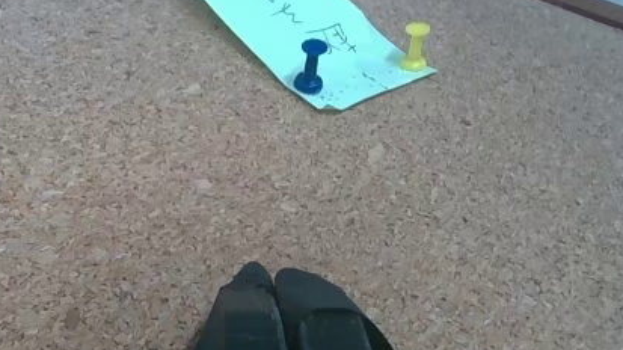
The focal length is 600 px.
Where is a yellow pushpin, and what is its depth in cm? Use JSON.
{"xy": [418, 44], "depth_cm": 17.4}
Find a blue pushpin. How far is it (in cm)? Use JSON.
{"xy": [313, 67], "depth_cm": 15.4}
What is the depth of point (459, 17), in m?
0.208
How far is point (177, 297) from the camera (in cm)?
10.8
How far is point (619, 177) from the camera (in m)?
0.156
